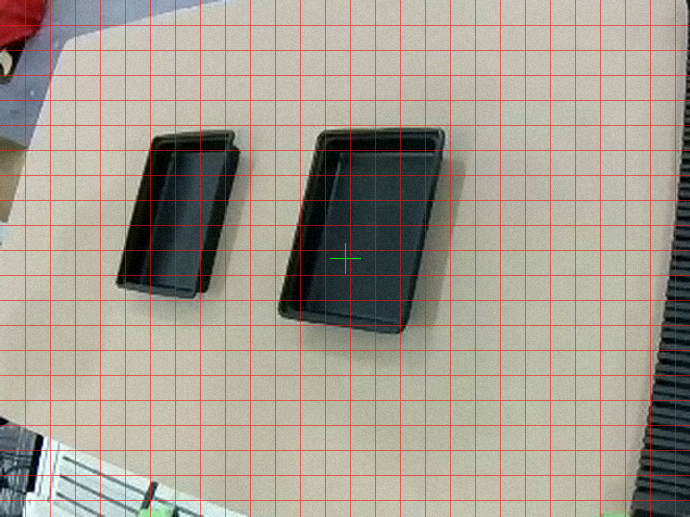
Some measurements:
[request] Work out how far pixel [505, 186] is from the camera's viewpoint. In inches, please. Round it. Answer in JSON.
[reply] {"result_in": 25}
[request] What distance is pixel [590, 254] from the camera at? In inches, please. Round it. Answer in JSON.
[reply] {"result_in": 23}
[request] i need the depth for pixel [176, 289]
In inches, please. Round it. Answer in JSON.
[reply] {"result_in": 31}
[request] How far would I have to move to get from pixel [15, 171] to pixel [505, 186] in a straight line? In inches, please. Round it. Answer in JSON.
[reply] {"result_in": 72}
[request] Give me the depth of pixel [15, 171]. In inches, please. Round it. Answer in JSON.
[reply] {"result_in": 81}
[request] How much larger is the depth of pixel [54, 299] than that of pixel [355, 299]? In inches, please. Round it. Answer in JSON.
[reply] {"result_in": 10}
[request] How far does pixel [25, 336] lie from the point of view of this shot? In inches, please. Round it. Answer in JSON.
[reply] {"result_in": 38}
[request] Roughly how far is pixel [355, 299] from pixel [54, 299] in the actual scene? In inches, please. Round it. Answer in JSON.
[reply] {"result_in": 19}
